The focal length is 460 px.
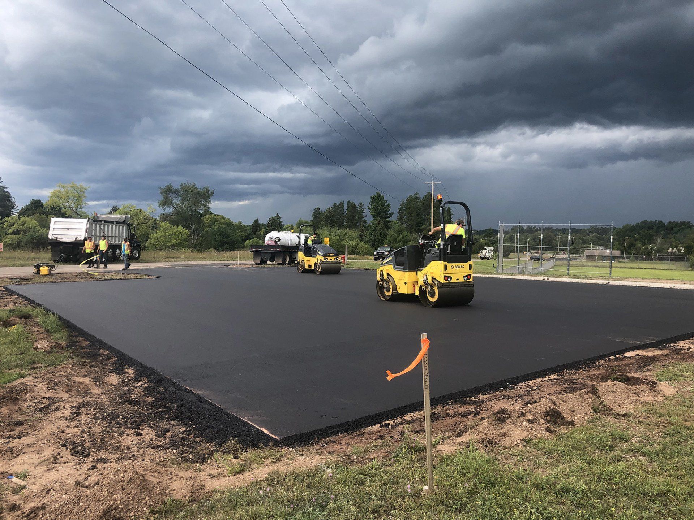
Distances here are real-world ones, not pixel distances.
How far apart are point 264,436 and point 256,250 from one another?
30727mm

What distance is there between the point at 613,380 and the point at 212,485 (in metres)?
5.16

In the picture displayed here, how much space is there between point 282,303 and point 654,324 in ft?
30.2

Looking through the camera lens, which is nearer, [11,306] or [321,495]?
[321,495]

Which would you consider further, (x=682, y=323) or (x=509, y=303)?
(x=509, y=303)

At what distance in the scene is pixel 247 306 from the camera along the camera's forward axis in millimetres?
12664

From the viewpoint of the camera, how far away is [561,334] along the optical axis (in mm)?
9195

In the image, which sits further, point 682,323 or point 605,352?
point 682,323

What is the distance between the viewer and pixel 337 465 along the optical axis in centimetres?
371

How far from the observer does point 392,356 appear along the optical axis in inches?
286

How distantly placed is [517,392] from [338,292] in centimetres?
1115

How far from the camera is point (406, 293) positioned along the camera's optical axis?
13.7m

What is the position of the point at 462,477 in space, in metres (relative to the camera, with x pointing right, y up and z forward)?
(0.85, -1.61, 3.41)

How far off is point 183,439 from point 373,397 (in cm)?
214

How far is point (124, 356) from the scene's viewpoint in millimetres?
7379

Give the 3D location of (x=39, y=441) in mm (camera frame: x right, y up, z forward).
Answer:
(-2842, -1677, 4262)

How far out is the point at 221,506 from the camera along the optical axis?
10.3 feet

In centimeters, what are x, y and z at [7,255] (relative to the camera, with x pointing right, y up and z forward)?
(-2718, 33, 3691)

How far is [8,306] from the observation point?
12.4 metres

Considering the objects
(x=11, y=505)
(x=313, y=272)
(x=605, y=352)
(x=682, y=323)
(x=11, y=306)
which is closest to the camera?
(x=11, y=505)

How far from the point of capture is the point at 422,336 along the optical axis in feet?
11.1

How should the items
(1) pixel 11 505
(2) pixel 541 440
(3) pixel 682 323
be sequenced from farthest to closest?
(3) pixel 682 323, (2) pixel 541 440, (1) pixel 11 505

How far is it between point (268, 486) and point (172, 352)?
4831 mm
